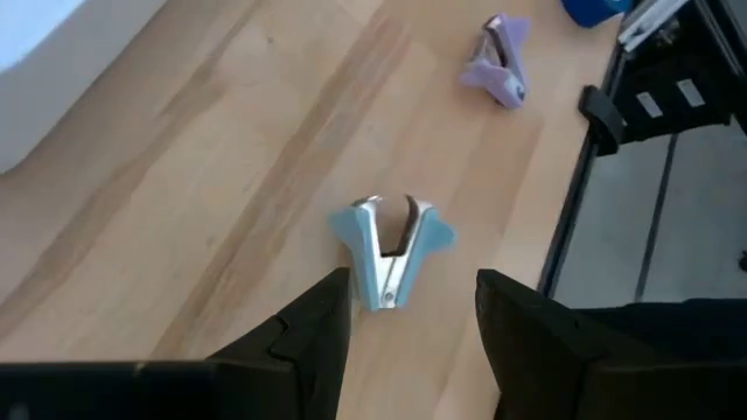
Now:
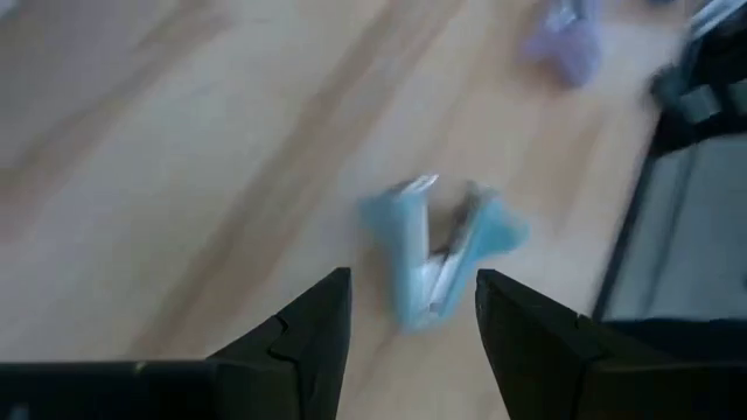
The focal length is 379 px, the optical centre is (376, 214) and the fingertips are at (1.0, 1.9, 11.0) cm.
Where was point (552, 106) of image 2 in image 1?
[491, 126]
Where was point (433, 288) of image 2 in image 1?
[387, 281]
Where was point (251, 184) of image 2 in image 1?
[246, 210]
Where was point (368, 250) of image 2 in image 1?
[338, 253]
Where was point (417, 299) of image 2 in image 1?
[376, 290]
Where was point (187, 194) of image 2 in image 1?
[199, 221]
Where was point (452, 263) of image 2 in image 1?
[400, 260]
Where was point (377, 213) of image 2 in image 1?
[345, 224]
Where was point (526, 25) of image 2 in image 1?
[463, 64]
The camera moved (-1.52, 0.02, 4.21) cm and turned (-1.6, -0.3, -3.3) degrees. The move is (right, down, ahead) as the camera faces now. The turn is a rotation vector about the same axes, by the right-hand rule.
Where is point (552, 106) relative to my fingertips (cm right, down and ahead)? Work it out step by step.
Same point in image 1: (491, 126)
Lens distortion: small
With the camera's turn undone = (491, 126) rotated by (1.6, 0.3, 3.3) degrees = (499, 122)
Disparity in x = 499 - 552 = -53 px
Pixels from centre = 499 - 376 = 123 px
Depth = (focal length * move right - pixels from centre * move ahead) / disparity = (379 * (-1.52) - 123 * 4.21) / (-53) = (-576.08 - 517.83) / (-53) = -1093.91 / (-53) = 20.6 cm
Right of the camera = (x - centre x) * depth / focal length = (552 - 376) * 20.6 / 379 = 9.6 cm
Down from the camera = (y - centre y) * depth / focal length = (106 - 214) * 20.6 / 379 = -5.9 cm
From the fingertips = (right, down, depth) - fingertips = (9.6, -5.9, 20.6) - (1.0, 1.9, 11.0) = (8.6, -7.8, 9.6) cm
Between the fingers? no
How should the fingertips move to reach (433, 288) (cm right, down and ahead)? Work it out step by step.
Same point in image 1: (387, 281)
Lens distortion: small
With the camera's turn undone = (387, 281) rotated by (1.6, 0.3, 3.3) degrees = (385, 271)
Disparity in x = 385 - 433 = -48 px
Pixels from centre = 385 - 376 = 9 px
Depth = (focal length * move right - pixels from centre * move ahead) / disparity = (379 * (-1.52) - 9 * 4.21) / (-48) = (-576.08 - 37.89) / (-48) = -613.97 / (-48) = 12.8 cm
Right of the camera = (x - centre x) * depth / focal length = (433 - 376) * 12.8 / 379 = 1.9 cm
Down from the camera = (y - centre y) * depth / focal length = (288 - 214) * 12.8 / 379 = 2.5 cm
From the fingertips = (right, down, depth) - fingertips = (1.9, 2.5, 12.8) - (1.0, 1.9, 11.0) = (0.9, 0.6, 1.8) cm
Between the fingers? no
